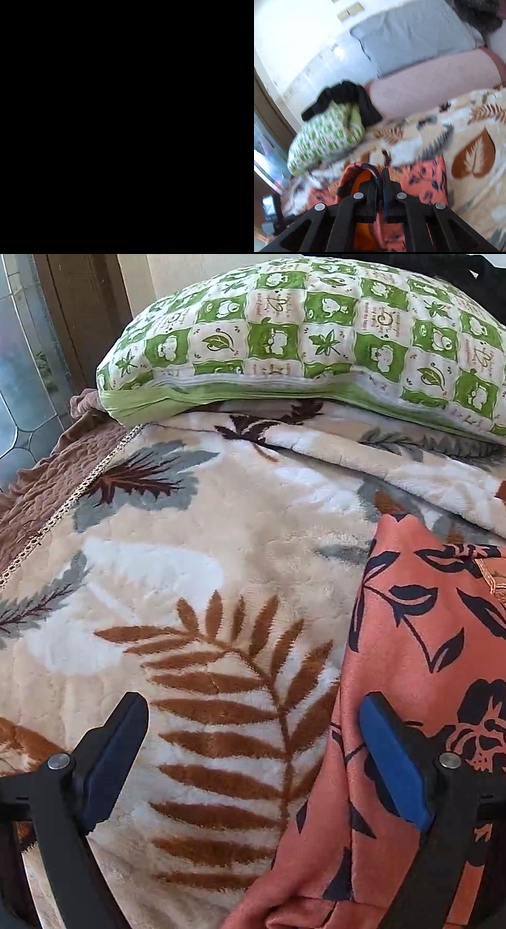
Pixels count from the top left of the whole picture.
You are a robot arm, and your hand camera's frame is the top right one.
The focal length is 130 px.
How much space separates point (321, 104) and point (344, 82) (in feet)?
0.523

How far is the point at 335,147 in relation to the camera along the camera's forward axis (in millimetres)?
492

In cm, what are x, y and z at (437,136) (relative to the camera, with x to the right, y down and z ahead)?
(17.4, 2.9, 34.8)

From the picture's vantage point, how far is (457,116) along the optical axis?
0.378 metres

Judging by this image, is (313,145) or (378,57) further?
(378,57)

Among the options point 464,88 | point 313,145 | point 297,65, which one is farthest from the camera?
point 297,65

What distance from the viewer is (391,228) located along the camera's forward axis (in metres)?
0.187

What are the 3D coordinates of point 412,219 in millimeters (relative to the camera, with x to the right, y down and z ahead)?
(17, 46, 49)

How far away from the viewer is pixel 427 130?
0.402 m

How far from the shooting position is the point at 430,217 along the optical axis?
2.11 inches

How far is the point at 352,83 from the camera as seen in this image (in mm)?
580

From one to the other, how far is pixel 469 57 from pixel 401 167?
0.555 m

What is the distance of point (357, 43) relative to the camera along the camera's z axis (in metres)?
0.643

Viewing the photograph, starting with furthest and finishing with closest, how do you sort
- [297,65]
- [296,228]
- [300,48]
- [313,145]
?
[297,65] > [300,48] > [313,145] > [296,228]

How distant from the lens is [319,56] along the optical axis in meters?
0.718

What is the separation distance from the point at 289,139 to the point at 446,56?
1.359 metres

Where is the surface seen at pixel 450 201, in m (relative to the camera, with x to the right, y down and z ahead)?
(0.148, 0.152, 0.193)

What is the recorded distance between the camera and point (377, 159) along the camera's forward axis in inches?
15.90

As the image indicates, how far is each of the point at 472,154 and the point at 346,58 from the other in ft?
2.686

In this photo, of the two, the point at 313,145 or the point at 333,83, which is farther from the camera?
the point at 333,83

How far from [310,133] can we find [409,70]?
53.8cm

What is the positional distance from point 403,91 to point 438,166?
1.130 ft

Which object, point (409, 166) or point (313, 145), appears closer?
point (409, 166)
